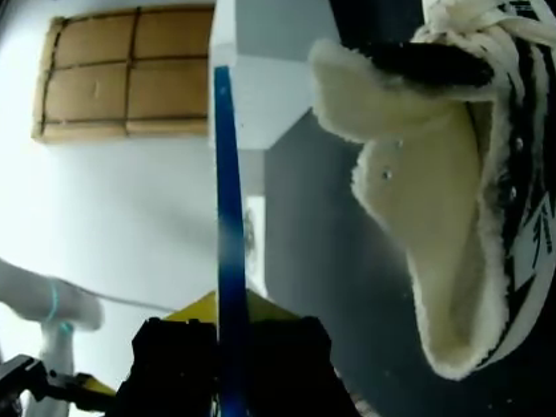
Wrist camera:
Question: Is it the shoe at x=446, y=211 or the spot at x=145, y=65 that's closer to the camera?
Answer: the shoe at x=446, y=211

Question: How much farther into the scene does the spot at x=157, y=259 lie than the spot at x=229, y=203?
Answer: 129.8 cm

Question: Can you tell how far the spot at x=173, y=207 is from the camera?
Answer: 141.4 cm

